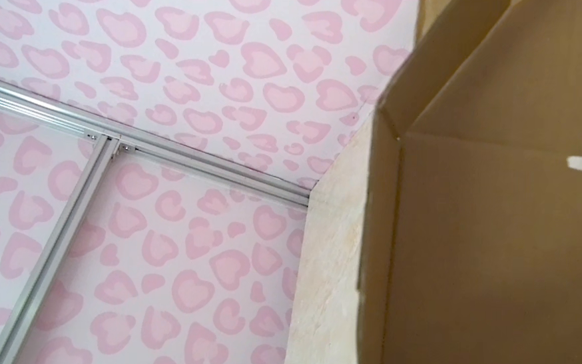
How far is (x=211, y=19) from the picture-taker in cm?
66.9

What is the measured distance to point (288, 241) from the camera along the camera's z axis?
0.946m

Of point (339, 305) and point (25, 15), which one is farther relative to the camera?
point (25, 15)

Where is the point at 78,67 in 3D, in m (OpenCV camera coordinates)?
(-0.349, -0.184, 0.811)

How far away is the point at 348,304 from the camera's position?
57.7 cm

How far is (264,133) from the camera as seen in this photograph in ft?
2.802

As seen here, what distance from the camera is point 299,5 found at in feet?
2.012

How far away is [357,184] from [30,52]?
580 millimetres

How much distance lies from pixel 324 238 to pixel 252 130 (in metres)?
0.245

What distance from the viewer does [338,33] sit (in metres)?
0.635

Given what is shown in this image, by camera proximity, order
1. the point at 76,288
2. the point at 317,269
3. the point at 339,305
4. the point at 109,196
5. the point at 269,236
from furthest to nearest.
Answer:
1. the point at 269,236
2. the point at 109,196
3. the point at 76,288
4. the point at 317,269
5. the point at 339,305

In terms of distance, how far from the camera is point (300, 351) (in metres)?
0.701

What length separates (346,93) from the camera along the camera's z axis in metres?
0.725

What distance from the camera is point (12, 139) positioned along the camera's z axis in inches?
33.97

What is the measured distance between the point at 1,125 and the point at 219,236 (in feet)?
1.360

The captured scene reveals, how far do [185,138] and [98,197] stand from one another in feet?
0.581

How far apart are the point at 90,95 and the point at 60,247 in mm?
253

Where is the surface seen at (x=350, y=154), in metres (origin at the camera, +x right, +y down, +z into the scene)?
(0.104, -0.044, 0.738)

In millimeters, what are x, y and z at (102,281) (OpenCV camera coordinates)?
(-301, 150, 813)

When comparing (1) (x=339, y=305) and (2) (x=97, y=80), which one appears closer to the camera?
(1) (x=339, y=305)

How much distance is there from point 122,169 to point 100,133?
0.072 m

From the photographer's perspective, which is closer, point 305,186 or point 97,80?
point 97,80

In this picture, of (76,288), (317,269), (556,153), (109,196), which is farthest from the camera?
(109,196)
